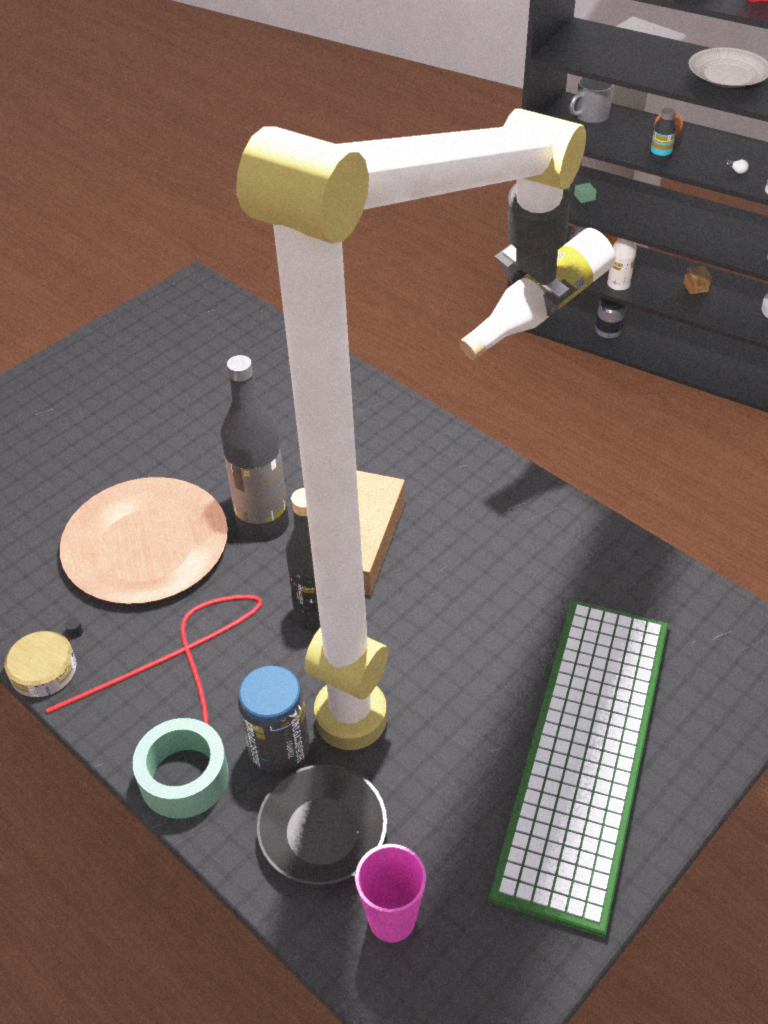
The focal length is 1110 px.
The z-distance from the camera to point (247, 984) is 6.2 feet.
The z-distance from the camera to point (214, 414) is 5.8 feet.
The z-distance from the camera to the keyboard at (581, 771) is 4.3 feet.
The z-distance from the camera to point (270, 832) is 4.2 feet.
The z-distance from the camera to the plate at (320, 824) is 4.3 feet.
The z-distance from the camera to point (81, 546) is 5.2 feet.
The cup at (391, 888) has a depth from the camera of 4.0 feet.
